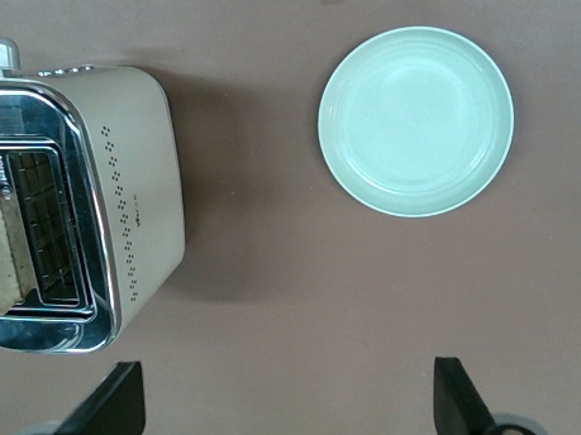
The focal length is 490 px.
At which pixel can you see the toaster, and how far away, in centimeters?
(x=55, y=208), 43.0 centimeters
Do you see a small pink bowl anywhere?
No
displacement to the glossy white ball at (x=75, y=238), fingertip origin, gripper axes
I can't find the glossy white ball in this picture.
